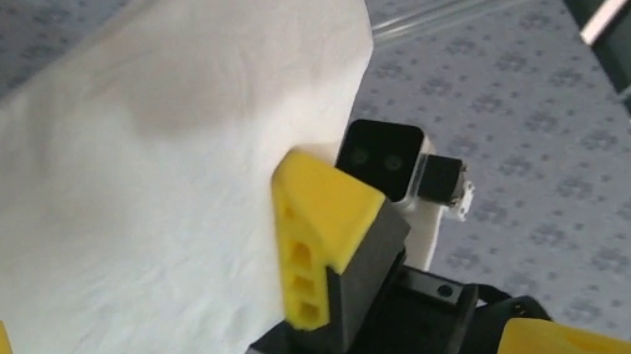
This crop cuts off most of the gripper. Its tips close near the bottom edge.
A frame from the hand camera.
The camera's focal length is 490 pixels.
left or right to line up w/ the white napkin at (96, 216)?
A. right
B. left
B.
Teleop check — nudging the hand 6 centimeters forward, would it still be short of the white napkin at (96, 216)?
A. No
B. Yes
A.
